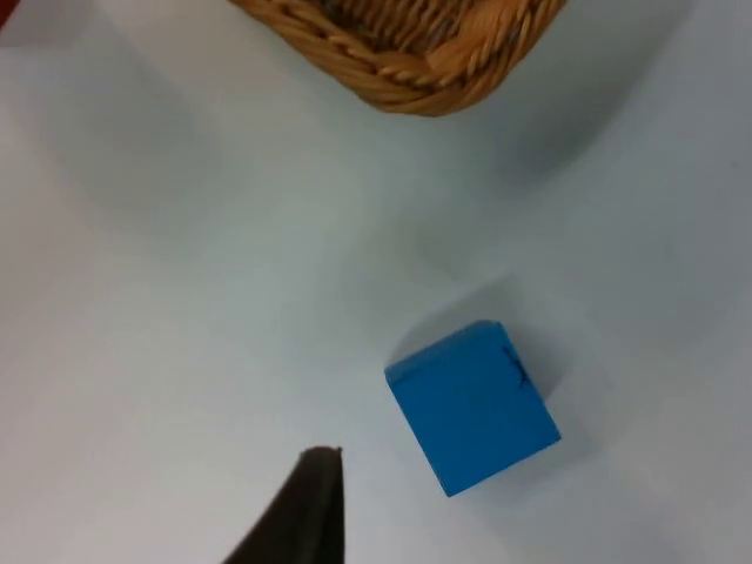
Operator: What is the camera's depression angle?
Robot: 87°
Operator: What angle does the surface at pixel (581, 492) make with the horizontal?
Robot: 0°
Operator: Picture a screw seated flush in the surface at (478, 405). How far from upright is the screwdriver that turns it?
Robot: 0°
